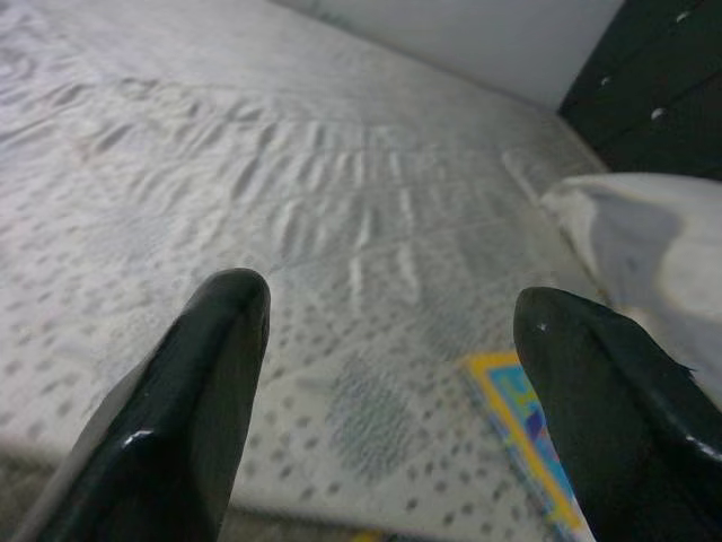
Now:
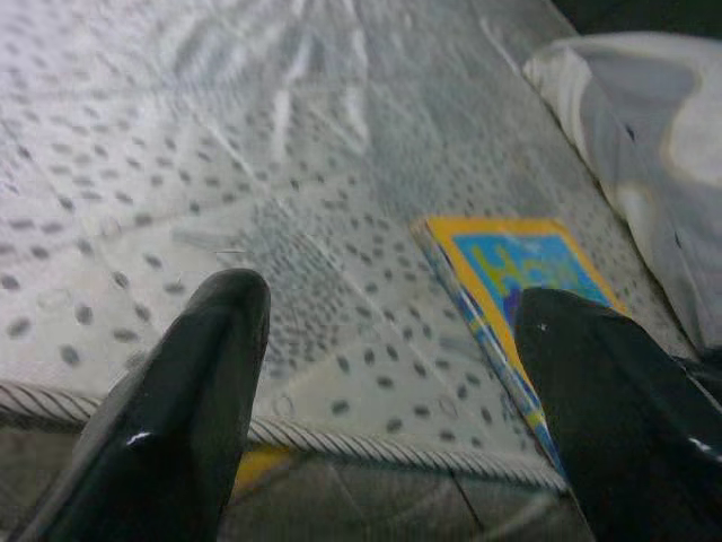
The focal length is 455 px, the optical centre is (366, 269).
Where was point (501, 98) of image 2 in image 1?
[522, 232]
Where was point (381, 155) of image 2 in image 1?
[428, 302]
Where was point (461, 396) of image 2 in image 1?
[496, 498]
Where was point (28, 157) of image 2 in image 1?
hidden
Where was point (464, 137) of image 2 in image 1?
[491, 276]
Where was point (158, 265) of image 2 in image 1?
[290, 406]
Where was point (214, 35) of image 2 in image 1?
[305, 218]
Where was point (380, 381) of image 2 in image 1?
[438, 486]
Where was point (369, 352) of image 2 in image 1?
[428, 464]
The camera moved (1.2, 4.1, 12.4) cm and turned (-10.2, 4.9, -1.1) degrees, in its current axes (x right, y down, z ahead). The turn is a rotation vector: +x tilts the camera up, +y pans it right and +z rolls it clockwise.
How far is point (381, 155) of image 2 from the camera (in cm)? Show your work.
In image 1: (428, 302)
Lens distortion: small
Without the rotation = (428, 302) rotated by (10.2, -4.9, 1.1) degrees = (389, 222)
Disparity in y = 222 − 155 = 67 px
Pixels from centre = 222 − 269 = -47 px
Depth = (focal length × move down − pixels from centre × move ahead) ÷ disparity = (455 × 4.1 − (-47) × 12.4) ÷ 67 = (1865.5 − (-582.8)) ÷ 67 = 2448.3 ÷ 67 = 36.5 cm
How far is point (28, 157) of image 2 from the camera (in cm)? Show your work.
In image 1: hidden, so can't triangulate
Depth ≈ 22.0 cm
